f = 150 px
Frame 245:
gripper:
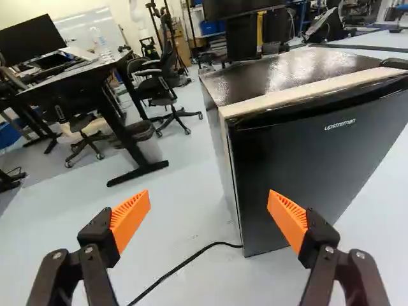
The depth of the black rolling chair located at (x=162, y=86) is 150.2 centimeters.
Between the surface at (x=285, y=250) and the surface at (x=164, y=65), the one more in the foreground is the surface at (x=285, y=250).
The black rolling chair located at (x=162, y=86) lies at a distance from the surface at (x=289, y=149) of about 150.4 centimeters.
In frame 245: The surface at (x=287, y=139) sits 31.7 centimeters from the camera.
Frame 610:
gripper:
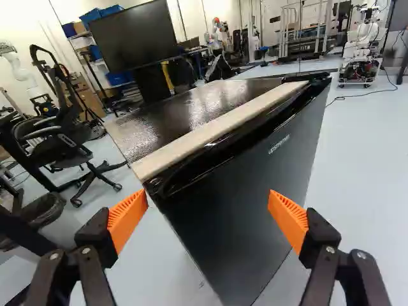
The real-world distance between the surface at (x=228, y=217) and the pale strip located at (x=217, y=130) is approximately 15.0 centimeters.
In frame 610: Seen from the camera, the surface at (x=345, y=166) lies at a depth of 115.9 centimeters.
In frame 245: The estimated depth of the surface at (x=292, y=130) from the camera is 30.6 centimeters.
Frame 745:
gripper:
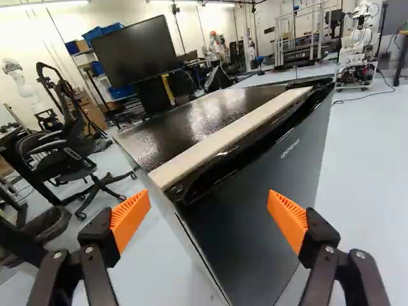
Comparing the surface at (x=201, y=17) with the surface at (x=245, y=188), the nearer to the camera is the surface at (x=245, y=188).
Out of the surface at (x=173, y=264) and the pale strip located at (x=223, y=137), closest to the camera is the pale strip located at (x=223, y=137).
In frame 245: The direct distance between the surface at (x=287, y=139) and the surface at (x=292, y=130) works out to 2.0 centimeters.
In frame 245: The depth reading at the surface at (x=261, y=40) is 379.5 centimeters.
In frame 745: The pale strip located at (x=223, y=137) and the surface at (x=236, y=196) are 9.7 centimeters apart.
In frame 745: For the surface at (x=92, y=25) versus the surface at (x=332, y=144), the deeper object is the surface at (x=92, y=25).
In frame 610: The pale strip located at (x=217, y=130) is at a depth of 23.9 centimeters.
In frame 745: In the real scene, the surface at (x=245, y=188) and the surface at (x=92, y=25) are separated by 584.4 centimeters, point to point.
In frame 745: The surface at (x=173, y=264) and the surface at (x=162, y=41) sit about 380.6 centimeters from each other.
